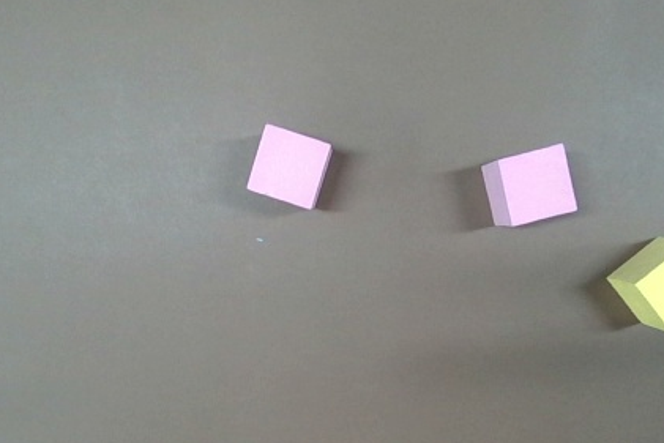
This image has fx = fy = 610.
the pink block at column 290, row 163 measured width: 6.1 centimetres
